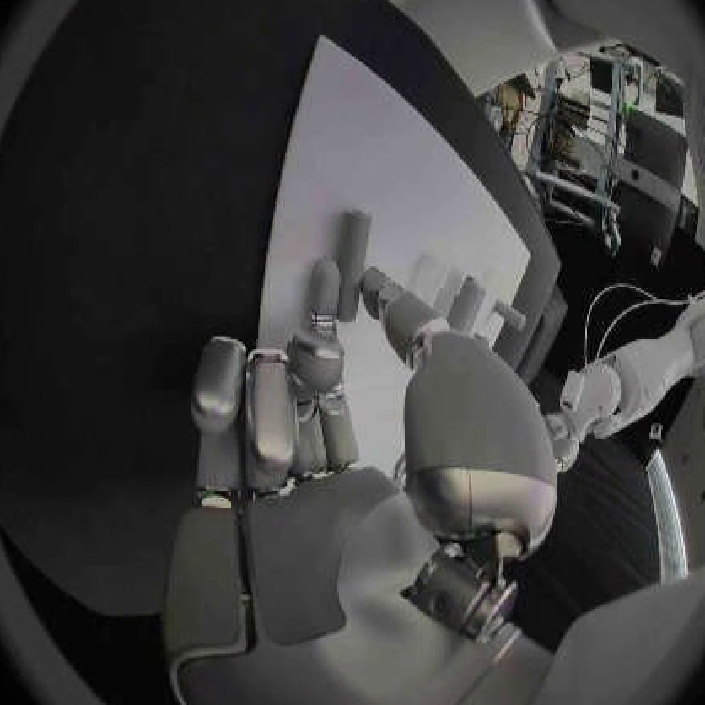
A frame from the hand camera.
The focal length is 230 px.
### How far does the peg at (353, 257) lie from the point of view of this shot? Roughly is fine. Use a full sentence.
The photo places the peg at (353, 257) at a depth of 11 cm.

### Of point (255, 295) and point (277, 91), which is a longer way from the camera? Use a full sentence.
Comparing how far point (255, 295) and point (277, 91) are from the camera, the farther is point (255, 295).

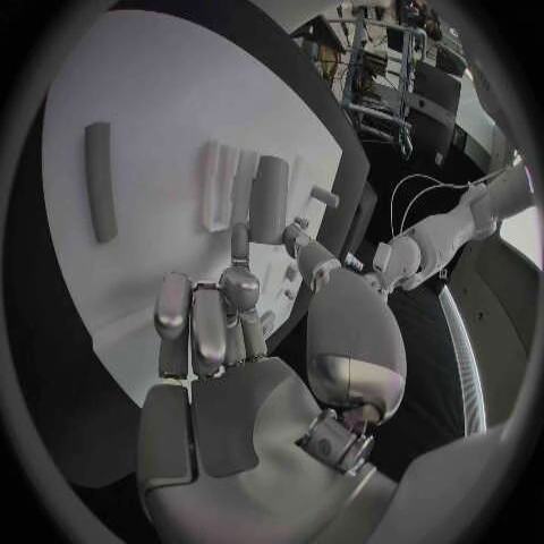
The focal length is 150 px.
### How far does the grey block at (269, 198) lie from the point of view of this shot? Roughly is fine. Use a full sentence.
The photo places the grey block at (269, 198) at a depth of 12 cm.

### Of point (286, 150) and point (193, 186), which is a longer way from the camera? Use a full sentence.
Comparing how far point (286, 150) and point (193, 186) are from the camera, the farther is point (286, 150).

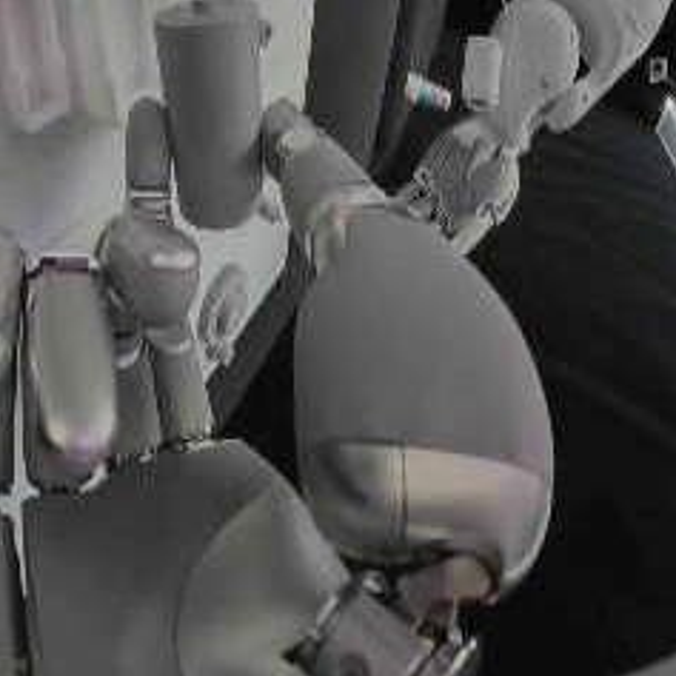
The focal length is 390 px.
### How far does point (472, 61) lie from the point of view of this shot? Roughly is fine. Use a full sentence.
The photo places point (472, 61) at a depth of 30 cm.

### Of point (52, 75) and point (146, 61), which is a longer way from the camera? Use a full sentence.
Comparing how far point (52, 75) and point (146, 61) are from the camera, the farther is point (146, 61).

